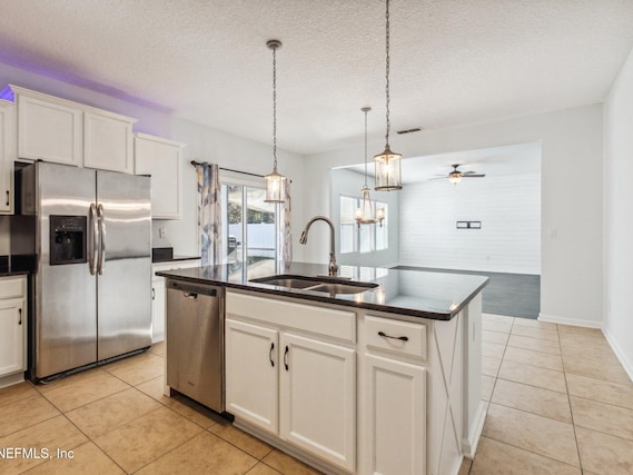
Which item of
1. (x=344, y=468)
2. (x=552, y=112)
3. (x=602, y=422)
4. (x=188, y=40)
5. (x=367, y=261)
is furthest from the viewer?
(x=367, y=261)

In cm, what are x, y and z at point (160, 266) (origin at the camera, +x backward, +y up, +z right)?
(-354, -31, -167)

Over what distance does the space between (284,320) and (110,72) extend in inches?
118

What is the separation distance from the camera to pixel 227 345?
201cm

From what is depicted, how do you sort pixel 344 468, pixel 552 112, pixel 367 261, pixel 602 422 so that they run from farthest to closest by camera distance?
pixel 367 261, pixel 552 112, pixel 602 422, pixel 344 468

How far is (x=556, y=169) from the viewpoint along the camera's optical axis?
14.2 ft

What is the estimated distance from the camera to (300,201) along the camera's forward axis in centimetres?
658

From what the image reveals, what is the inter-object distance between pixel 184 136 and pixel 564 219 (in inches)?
198

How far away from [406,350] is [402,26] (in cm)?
234

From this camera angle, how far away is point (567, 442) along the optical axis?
1.96m

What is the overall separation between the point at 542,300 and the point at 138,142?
524cm

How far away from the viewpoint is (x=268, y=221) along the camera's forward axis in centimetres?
596

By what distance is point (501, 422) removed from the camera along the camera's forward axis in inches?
85.6

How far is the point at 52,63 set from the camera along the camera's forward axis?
290 centimetres

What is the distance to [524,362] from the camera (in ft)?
10.3

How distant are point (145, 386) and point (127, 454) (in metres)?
0.85

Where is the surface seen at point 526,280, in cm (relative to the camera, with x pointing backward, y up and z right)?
(-791, -101, 486)

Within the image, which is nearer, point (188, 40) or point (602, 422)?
point (602, 422)

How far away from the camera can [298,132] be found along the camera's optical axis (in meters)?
5.15

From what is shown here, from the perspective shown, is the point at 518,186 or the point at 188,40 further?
the point at 518,186

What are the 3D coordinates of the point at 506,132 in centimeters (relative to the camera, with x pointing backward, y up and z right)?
(-464, 142, 259)

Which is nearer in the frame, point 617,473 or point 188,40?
point 617,473

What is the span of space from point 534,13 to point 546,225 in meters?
2.85
